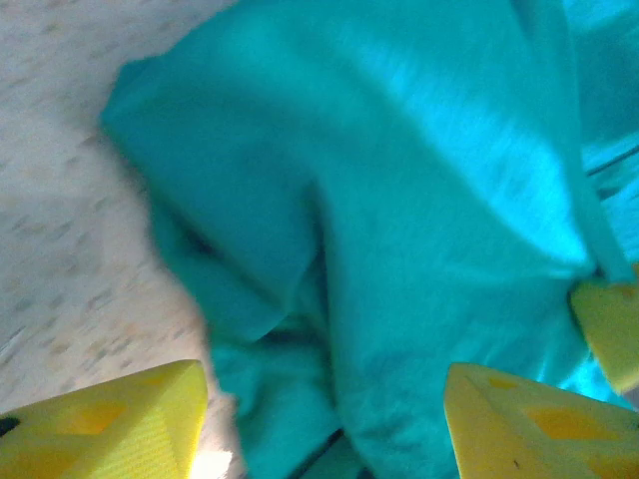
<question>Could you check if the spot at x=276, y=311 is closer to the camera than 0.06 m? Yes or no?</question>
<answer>no</answer>
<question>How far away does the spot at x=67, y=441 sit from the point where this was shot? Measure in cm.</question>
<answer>5.9 cm</answer>
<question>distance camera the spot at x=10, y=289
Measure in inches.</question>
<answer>4.0 in</answer>
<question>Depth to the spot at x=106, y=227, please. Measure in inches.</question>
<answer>4.5 in</answer>
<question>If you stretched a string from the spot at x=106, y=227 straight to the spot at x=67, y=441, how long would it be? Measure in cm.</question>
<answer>7.0 cm</answer>
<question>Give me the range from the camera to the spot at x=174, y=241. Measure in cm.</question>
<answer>12.3 cm</answer>
